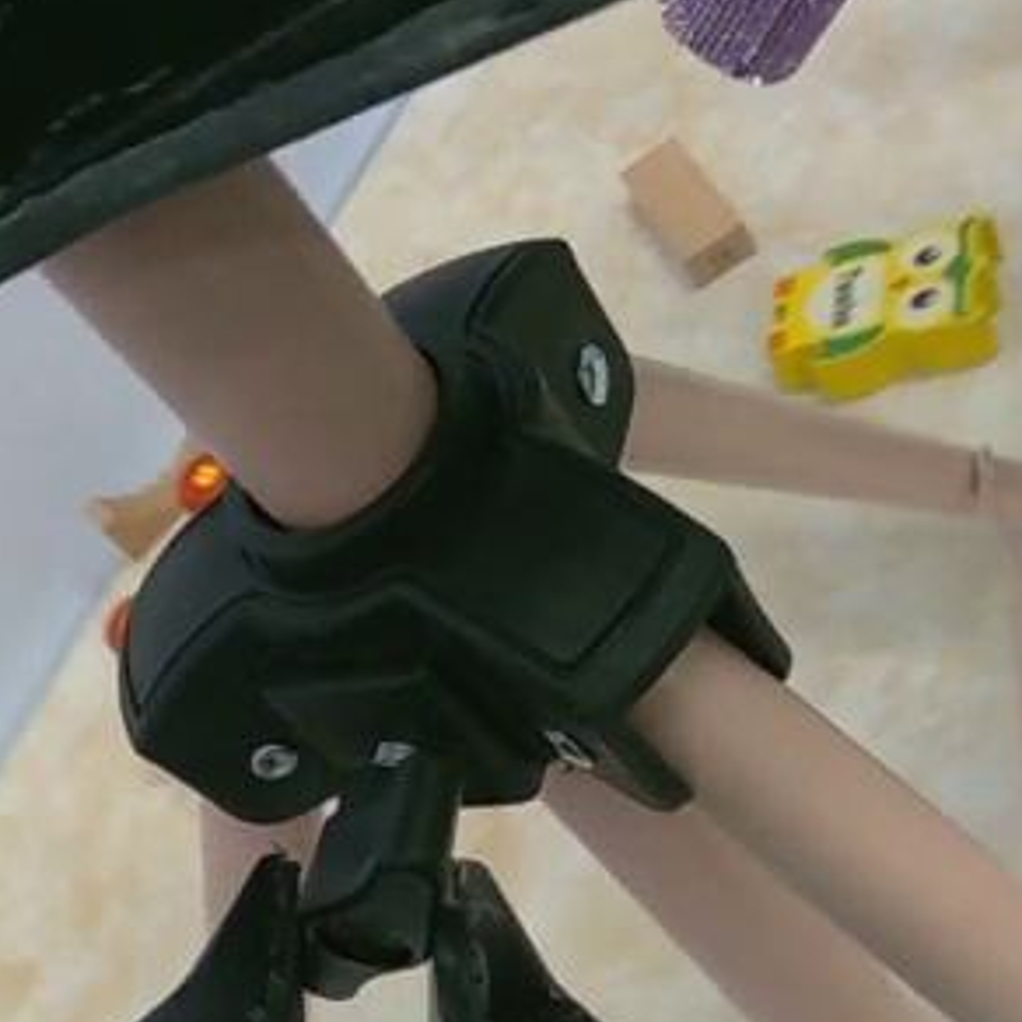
Q: Given that the little black lever at pixel 383,855 won't move, must the yellow owl toy at pixel 883,302 go left or right to reach it?
A: Left.
Q: In this photo, which way must the little black lever at pixel 383,855 travel vertically to reach the yellow owl toy at pixel 883,302: up or down?
A: Up.
Q: Measured against the black hub at pixel 428,586, does the yellow owl toy at pixel 883,302 sit left or right in the frame?
A: Right.
